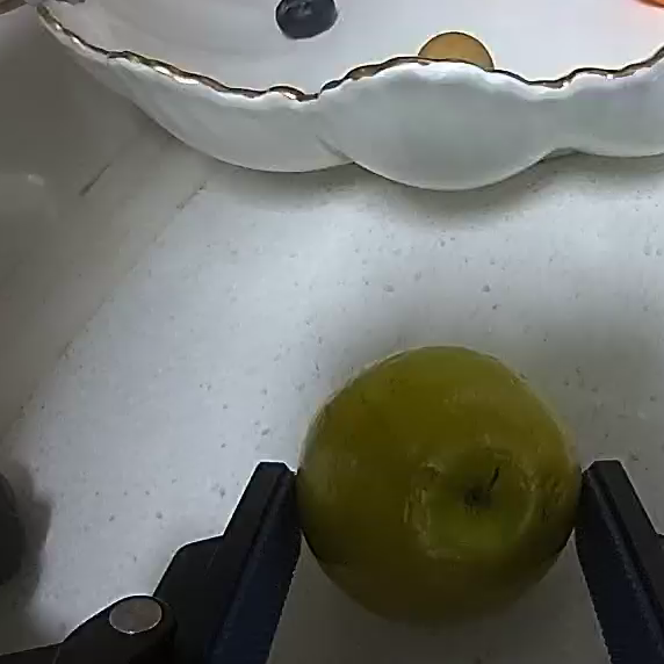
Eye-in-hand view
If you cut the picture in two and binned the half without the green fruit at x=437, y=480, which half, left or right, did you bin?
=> Left.
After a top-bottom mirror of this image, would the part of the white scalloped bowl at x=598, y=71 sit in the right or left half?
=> Right.
